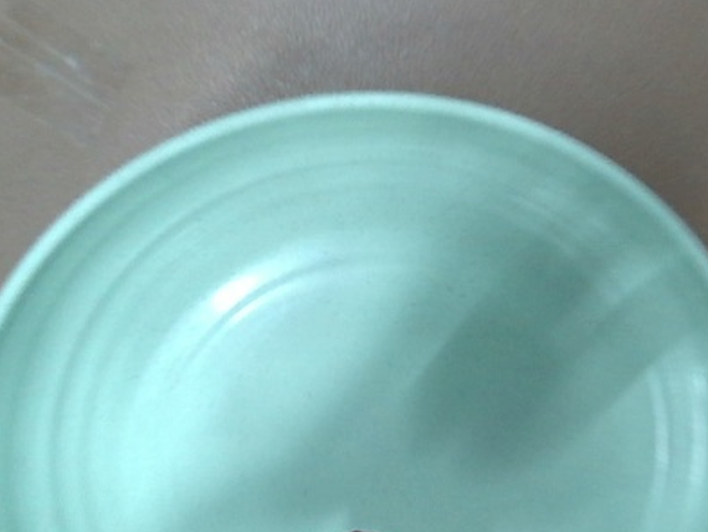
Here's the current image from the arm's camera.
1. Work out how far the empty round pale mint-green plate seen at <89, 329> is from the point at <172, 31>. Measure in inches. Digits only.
2.9
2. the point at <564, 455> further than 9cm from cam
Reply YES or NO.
YES
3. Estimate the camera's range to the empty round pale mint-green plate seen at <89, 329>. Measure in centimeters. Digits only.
17.4
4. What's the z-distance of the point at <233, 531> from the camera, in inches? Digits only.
7.4
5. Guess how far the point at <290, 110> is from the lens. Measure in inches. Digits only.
6.1
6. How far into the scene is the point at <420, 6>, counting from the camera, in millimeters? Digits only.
172
